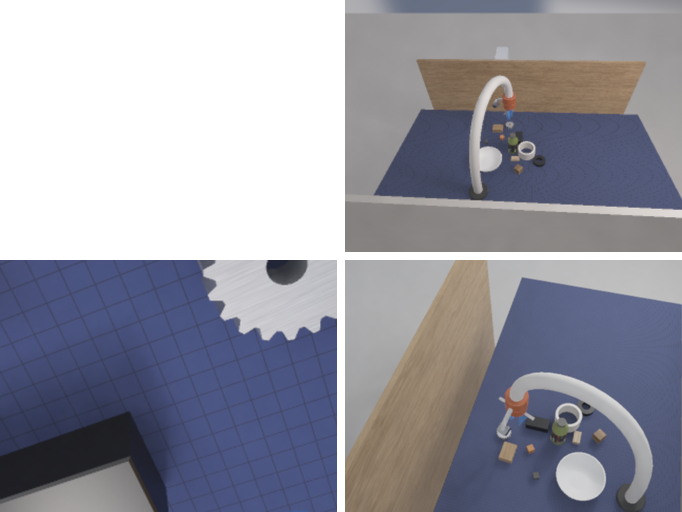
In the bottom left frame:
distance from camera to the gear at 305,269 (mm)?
171 millimeters
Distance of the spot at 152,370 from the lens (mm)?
203 millimeters
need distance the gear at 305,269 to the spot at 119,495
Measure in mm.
98 millimeters
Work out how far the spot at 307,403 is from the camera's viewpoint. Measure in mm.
215 millimeters
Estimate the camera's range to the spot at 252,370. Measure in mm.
206 millimeters
